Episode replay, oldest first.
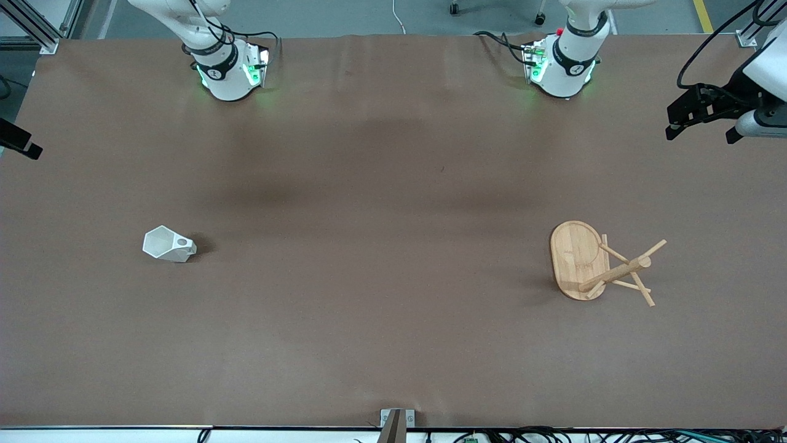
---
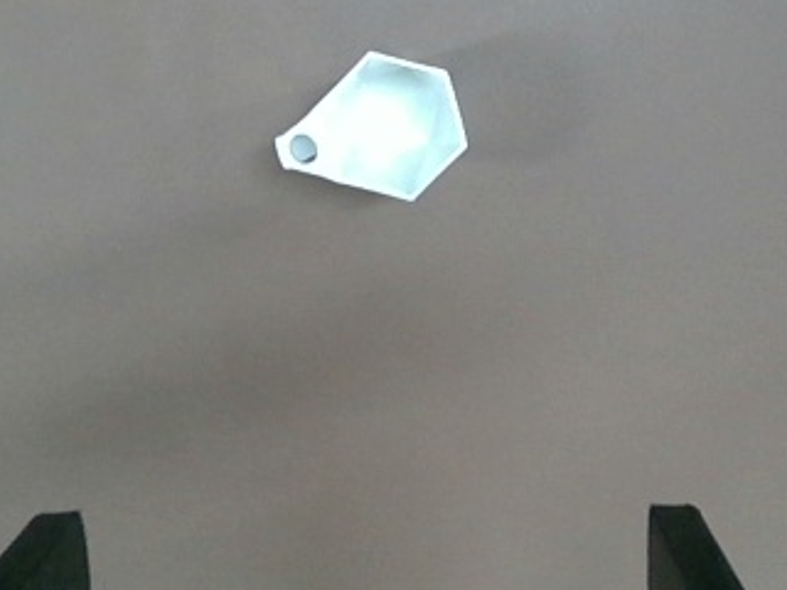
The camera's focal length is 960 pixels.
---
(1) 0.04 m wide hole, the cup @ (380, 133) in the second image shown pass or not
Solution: no
